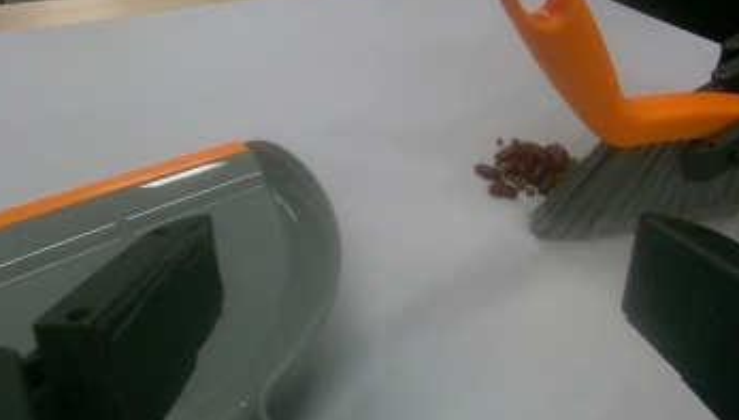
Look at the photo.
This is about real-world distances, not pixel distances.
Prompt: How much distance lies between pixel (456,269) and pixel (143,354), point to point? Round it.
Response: The distance is about 17 cm.

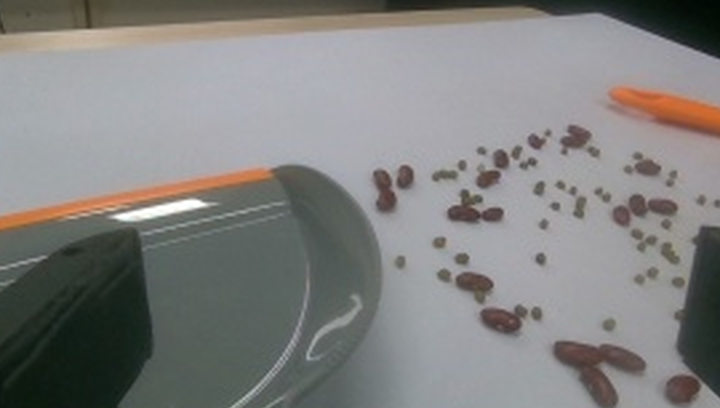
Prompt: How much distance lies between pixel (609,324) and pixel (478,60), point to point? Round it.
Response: The distance is about 30 cm.

